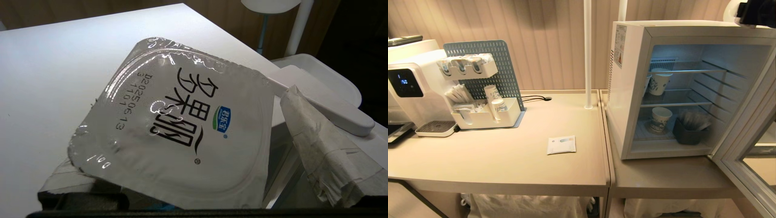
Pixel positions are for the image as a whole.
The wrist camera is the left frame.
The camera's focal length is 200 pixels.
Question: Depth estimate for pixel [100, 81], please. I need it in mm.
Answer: It's roughly 205mm from the lens.

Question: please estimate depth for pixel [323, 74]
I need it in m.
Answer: Estimated at 0.576m.

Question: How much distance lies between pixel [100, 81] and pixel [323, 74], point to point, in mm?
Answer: About 609mm.

